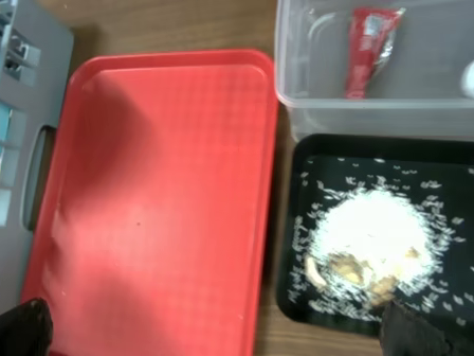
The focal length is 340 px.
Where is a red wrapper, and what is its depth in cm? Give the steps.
Location: (369, 48)
Edge pixels: (349, 48), (386, 56)
Size in pixels = √((386 − 349)² + (56 − 48)²) = 38 px
Actual size ≈ 4.0 cm
Depth = focal length × actual size / size in pixels = 340 × 4.0 / 38 = 35.8 cm
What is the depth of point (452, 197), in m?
0.336
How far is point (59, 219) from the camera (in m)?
0.457
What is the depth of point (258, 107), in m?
0.414
